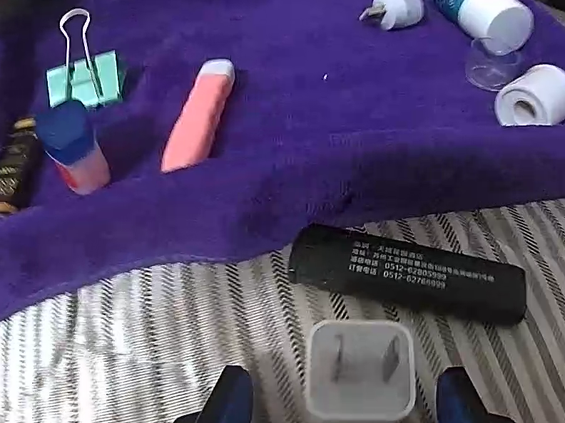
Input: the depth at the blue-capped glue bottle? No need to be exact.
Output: ~13 centimeters
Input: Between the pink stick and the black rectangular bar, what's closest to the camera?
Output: the black rectangular bar
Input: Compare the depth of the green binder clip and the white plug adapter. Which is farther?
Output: the green binder clip
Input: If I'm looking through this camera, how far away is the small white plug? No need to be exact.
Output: ~21 centimeters
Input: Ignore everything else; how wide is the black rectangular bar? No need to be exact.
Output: ~2 centimeters
